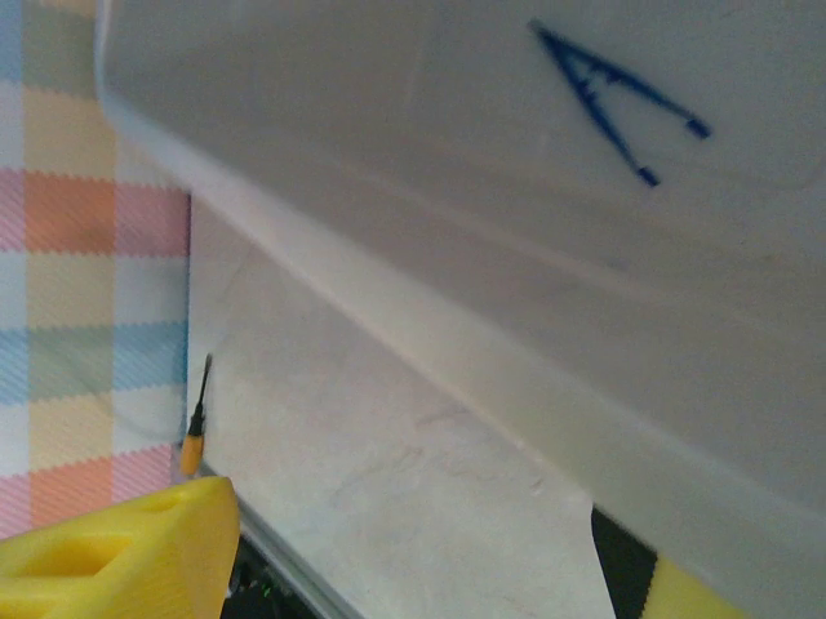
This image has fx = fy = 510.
Input: The gripper must shift which way to line up with the blue tweezers located at (598, 108), left or right? Reply in plain English.
Output: I'd say right.
Input: Camera frame question: should the TCP go up or down to point at the blue tweezers located at (598, 108)? Reply in plain English.
Output: Shift up.
Input: How far away does the blue tweezers located at (598, 108) sit from the point where this was shot? Reply in plain English.
Output: 23.2 cm, roughly.
